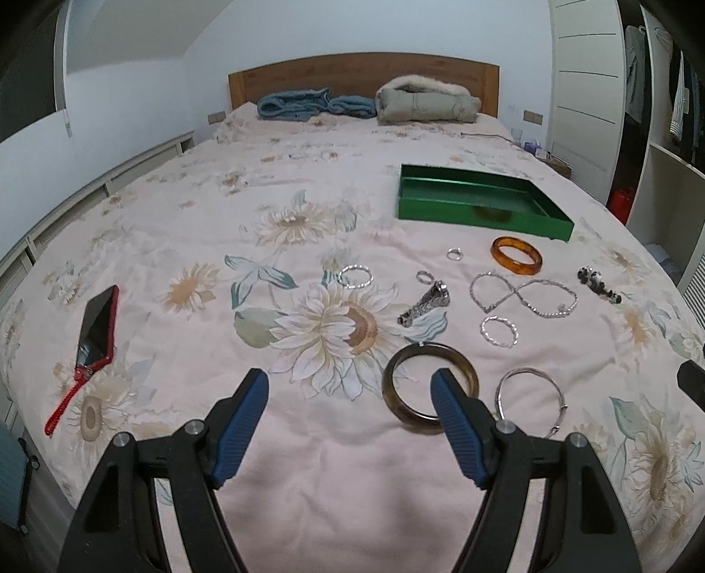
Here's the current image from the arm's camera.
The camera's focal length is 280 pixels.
Say whether the surface at 544,113 is located less than 70 cm from the camera that shot this. (Y/N)
Answer:
N
Give an estimate of the distance between the surface at 283,235 and the surface at 424,275. I need it in cm.
Answer:
Looks like 20 cm.
From the camera, how far is the surface at 411,258 in cm?
Answer:
That's 32 cm.
Is the surface at 283,235 nearer the camera than the surface at 371,451, or is it the reverse?
Answer:
That would be the surface at 371,451.
